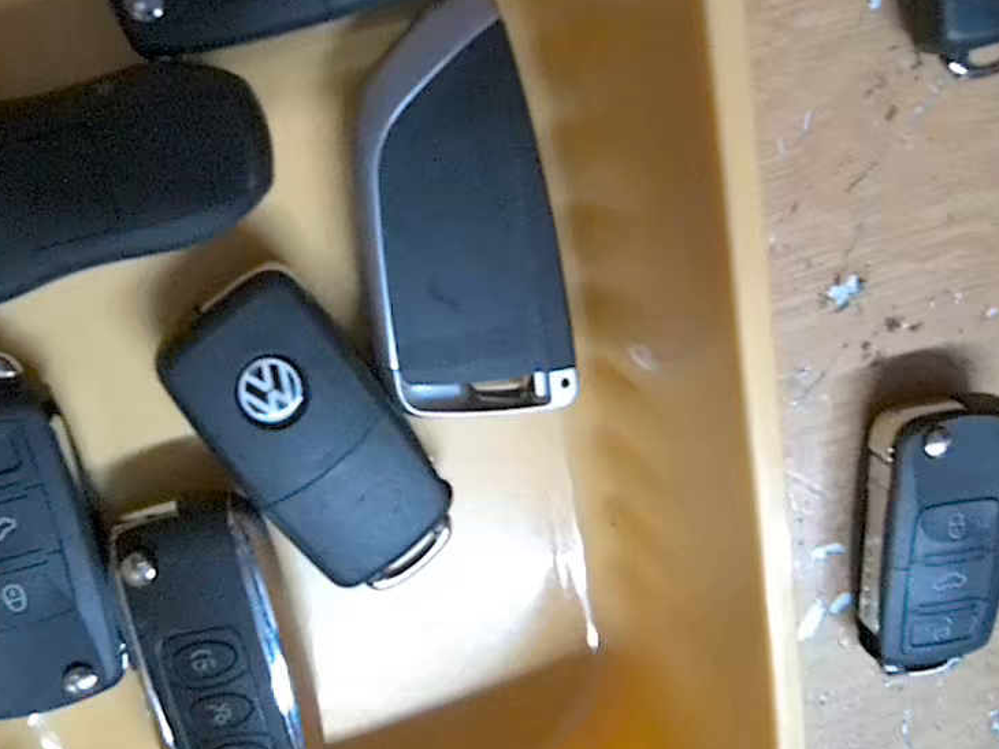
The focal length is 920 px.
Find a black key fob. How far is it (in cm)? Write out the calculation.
Pixel: (455, 200)
Edge pixels: (359, 215), (544, 188)
Span in the image = √((544 − 359)² + (215 − 188)²) = 187 px
Real span ≈ 3.6 cm
Depth = focal length × real span / span in the image = 920 × 3.6 / 187 = 17.7 cm
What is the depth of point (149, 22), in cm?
15.6
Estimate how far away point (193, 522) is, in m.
0.184
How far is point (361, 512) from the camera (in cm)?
18.9
